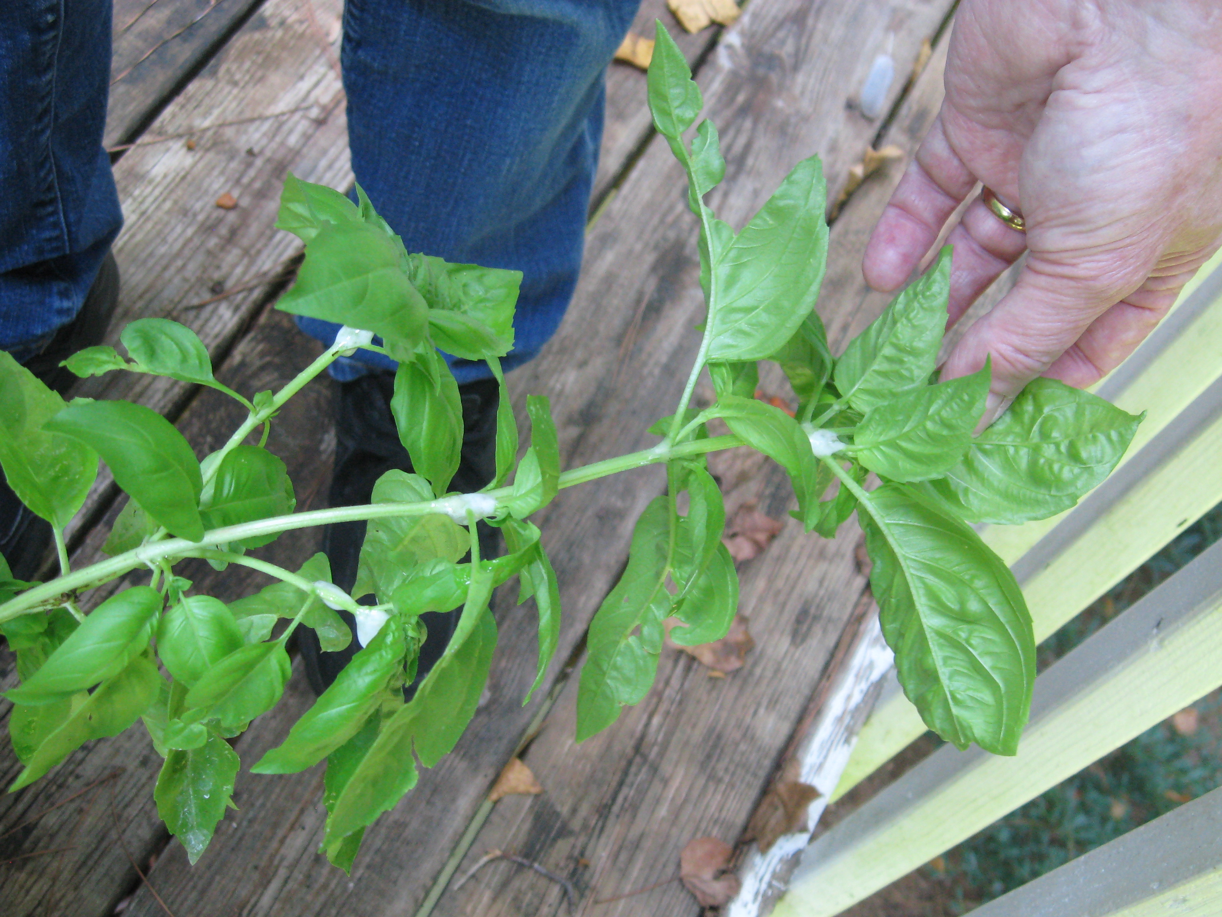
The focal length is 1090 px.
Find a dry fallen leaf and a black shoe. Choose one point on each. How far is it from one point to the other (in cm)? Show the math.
Dry fallen leaf: at (720, 648), depth ≈ 67.5 cm
Black shoe: at (358, 482), depth ≈ 63.2 cm
Gap in the image plane ≈ 23.7 cm
Depth gap = 67.5 − 63.2 = 4.3 cm
Straight-line distance = √(gap in the image plane² + depth gap²) = √(23.7² + 4.3²) = 24.1 cm
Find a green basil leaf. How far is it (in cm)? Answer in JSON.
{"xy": [951, 621], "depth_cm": 39.4}
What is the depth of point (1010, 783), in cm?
52.7
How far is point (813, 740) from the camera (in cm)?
67.1
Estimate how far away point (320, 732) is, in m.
0.325
